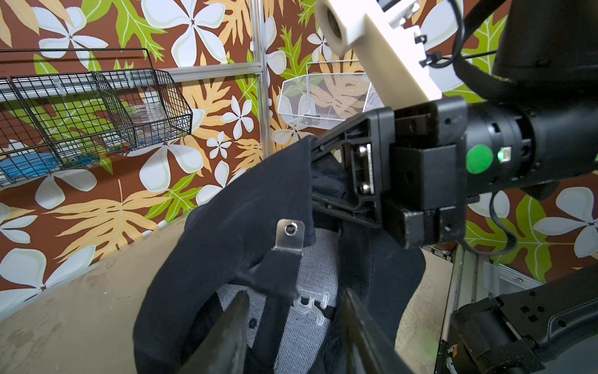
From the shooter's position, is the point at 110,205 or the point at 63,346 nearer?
the point at 63,346

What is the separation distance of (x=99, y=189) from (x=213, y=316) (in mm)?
591

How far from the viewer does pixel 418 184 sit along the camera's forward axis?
9.7 centimetres

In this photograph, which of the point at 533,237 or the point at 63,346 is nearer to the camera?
the point at 63,346

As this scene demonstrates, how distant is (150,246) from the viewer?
0.576 m

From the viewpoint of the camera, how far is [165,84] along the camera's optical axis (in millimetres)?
539

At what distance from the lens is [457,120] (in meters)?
0.089

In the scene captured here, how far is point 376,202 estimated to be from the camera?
4.79 inches

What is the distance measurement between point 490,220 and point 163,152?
88.4 centimetres

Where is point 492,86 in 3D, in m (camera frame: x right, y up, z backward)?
(0.123, 0.057, -0.131)

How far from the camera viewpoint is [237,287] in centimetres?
13.1

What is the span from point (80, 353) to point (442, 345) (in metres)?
0.659

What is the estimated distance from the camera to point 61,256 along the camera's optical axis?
501 millimetres

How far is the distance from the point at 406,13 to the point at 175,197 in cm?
73.8

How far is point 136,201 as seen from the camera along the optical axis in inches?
23.39

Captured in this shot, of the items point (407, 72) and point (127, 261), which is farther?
point (127, 261)

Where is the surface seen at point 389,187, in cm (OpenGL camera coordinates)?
(5.3, -0.2, -12.0)

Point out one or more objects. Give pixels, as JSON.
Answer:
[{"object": "dark strap", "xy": [278, 311]}, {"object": "silver buckle", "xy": [290, 234]}]
